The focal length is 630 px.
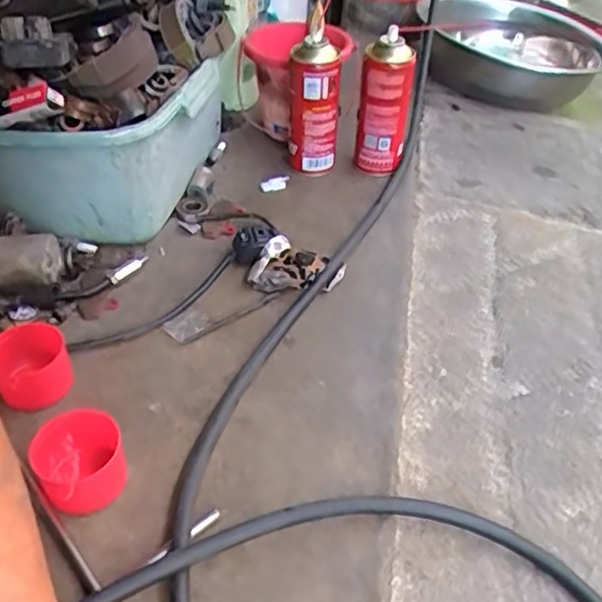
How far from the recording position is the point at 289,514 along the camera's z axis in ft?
1.525

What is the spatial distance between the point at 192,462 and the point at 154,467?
0.143 feet

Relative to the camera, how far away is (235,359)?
611mm

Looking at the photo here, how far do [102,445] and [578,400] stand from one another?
455 millimetres

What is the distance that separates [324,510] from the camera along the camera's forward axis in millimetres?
478

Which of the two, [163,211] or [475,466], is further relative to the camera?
[163,211]

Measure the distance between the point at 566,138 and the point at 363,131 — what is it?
38.6 centimetres

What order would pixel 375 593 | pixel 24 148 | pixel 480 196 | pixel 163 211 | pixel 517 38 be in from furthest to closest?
pixel 517 38 → pixel 480 196 → pixel 163 211 → pixel 24 148 → pixel 375 593

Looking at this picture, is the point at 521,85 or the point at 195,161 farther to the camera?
the point at 521,85

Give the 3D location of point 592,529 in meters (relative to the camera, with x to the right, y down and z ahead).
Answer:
(0.243, 0.191, 0.522)

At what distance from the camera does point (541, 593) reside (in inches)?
18.62

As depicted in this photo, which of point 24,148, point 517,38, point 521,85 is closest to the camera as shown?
point 24,148

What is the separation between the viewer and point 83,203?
69.4cm

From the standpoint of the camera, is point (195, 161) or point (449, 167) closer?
point (195, 161)

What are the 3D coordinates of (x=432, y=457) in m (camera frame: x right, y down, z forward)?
(0.115, 0.138, 0.551)

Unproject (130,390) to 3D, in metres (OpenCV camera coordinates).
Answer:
(-0.160, 0.084, 0.584)

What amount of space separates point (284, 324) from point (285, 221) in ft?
0.661

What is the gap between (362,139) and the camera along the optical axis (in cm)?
88.0

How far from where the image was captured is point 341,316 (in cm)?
66.5

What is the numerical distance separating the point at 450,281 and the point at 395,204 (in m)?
0.154

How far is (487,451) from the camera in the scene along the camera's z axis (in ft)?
1.863

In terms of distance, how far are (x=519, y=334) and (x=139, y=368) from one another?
40.8 centimetres

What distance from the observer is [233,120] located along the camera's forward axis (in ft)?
3.256
